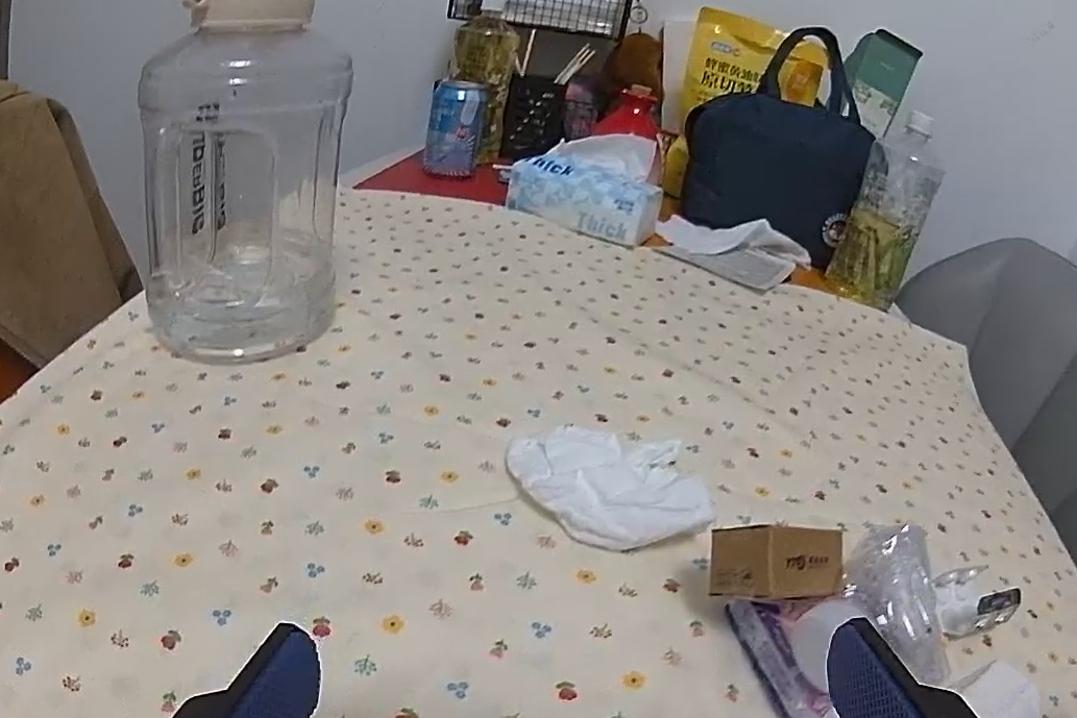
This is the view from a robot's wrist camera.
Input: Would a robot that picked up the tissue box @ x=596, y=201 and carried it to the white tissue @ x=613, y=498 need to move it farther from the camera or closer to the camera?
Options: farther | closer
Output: closer
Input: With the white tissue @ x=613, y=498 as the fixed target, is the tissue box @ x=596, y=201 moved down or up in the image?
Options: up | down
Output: down
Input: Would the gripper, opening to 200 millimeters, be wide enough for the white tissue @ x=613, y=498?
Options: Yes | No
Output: Yes
